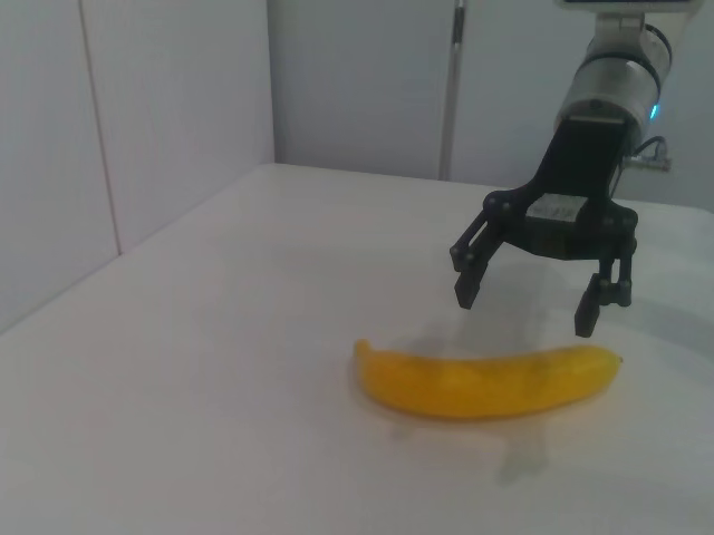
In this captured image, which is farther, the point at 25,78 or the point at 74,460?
the point at 25,78

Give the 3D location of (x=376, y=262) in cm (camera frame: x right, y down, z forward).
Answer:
(2.6, -0.8, 64.9)

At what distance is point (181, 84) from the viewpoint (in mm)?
689

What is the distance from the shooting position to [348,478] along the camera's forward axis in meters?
0.390

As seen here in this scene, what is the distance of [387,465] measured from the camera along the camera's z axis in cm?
40.0

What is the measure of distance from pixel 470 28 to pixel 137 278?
474 millimetres

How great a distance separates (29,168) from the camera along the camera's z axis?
1.688 feet

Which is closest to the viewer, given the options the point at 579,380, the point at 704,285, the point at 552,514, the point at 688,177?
the point at 552,514

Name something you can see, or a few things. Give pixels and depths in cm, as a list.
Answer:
- banana (485, 382): 43.1 cm

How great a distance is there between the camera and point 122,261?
2.115 feet

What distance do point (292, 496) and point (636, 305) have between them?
349mm

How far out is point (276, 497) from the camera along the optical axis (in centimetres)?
37.8

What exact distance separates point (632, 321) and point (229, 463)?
342 millimetres

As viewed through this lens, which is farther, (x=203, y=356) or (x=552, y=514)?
(x=203, y=356)

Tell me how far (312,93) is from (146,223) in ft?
1.044

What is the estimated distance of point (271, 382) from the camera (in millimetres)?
473

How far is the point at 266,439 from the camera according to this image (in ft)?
1.377

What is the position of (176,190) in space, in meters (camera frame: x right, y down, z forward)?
(-0.182, -0.086, 0.719)
